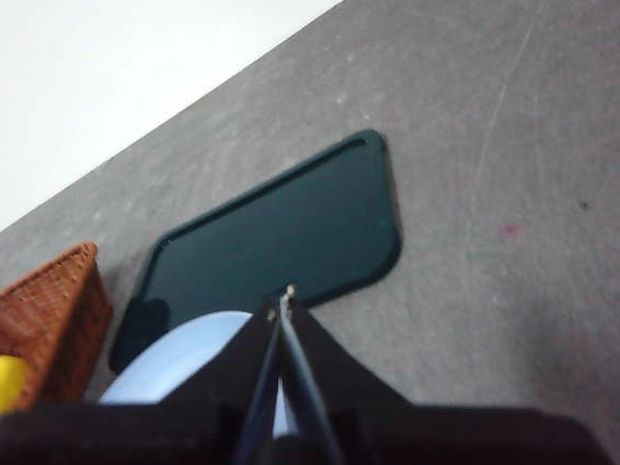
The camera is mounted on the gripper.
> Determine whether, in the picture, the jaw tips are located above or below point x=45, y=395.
above
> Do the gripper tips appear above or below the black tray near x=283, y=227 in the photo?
below
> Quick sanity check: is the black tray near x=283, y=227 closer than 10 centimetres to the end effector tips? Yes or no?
no
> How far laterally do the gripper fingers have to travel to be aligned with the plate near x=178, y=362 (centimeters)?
7.1 centimetres left
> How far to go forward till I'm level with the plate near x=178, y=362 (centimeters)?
about 17.8 centimetres
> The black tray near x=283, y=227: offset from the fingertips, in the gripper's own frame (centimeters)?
0.2 centimetres right / 8.1 centimetres down / 26.1 centimetres forward
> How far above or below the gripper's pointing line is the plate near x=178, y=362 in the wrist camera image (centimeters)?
14.8 centimetres down
